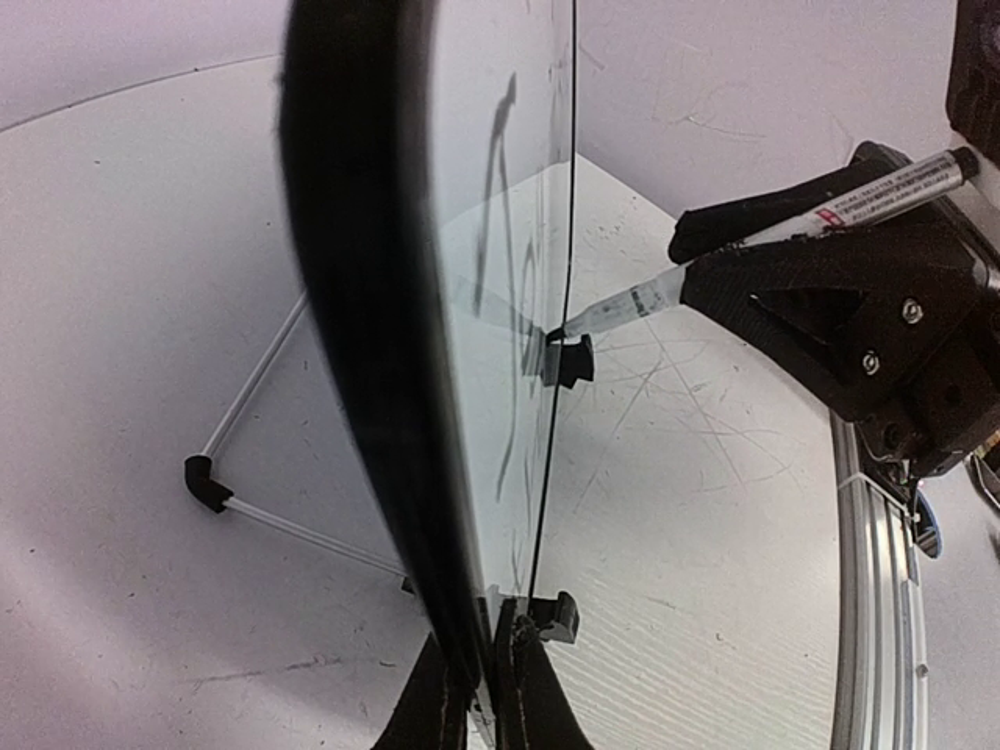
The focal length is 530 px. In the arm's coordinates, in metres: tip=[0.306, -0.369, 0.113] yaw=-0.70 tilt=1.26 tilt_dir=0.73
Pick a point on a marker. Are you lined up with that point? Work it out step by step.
Marker: pixel (925, 180)
Where the gripper would land if lowered vertically: (371, 705)
Error right in the image ≈ 0.080 m
Error up in the image ≈ 0.075 m
Image right, in the arm's axes = (cos(yaw), sin(yaw)) = (cos(-0.70), sin(-0.70)) = (0.765, -0.644)
Image up, in the arm's axes = (-sin(yaw), cos(yaw)) = (0.644, 0.765)
Move = error right · image right + error up · image up = 0.080 · (0.765, -0.644) + 0.075 · (0.644, 0.765) = (0.110, 0.006) m
Target = tip + move = (0.306, -0.369) + (0.110, 0.006) = (0.416, -0.363) m
Length of the move = √(0.110² + 0.006²) = 0.110 m
Lined up (within 0.02 m)? 0.110 ≥ 0.02, so no
